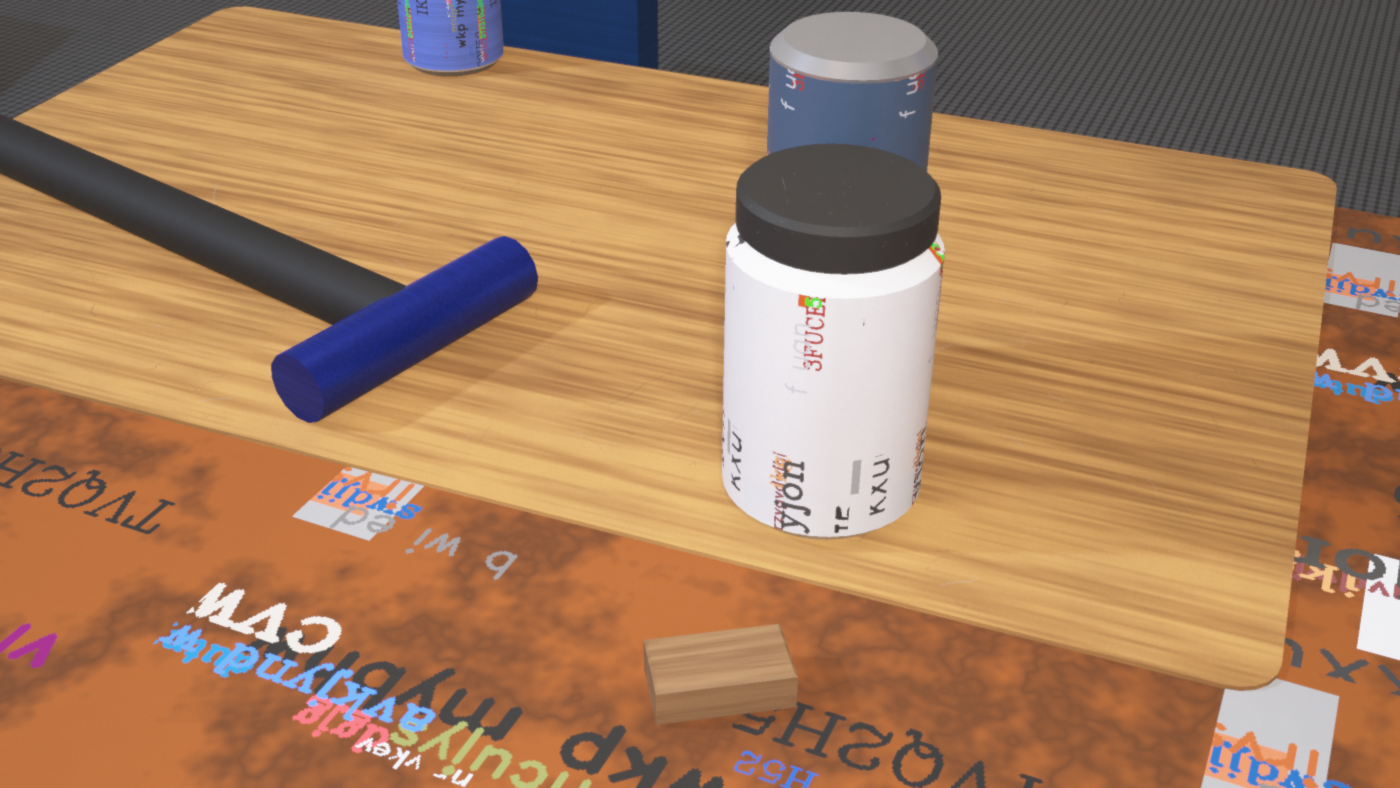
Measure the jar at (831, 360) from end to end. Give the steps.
Physical size: about 12.1 cm
Edge pixels: (827, 539), (838, 144)
Size in the image = sqrt((838 - 827)^2 + (539 - 144)^2) = 395 px
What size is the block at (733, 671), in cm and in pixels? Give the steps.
Physical size: about 4.1 cm
Edge pixels: (647, 682), (793, 664)
Size in the image = sqrt((793 - 647)^2 + (682 - 664)^2) = 147 px
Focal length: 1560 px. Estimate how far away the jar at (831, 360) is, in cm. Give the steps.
Distance from the camera = focal length * physical size / size in the image = 1560 * 12.1 / 395 = 47.8 cm
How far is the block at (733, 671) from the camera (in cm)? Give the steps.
Distance from the camera = focal length * physical size / size in the image = 1560 * 4.1 / 147 = 43.5 cm
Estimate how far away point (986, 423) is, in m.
0.551
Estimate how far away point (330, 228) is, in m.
0.672
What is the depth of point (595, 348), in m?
0.591
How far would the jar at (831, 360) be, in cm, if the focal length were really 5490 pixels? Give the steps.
Distance from the camera = focal length * physical size / size in the image = 5490 * 12.1 / 395 = 168.2 cm
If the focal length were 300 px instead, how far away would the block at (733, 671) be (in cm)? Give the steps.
Distance from the camera = focal length * physical size / size in the image = 300 * 4.1 / 147 = 8.4 cm
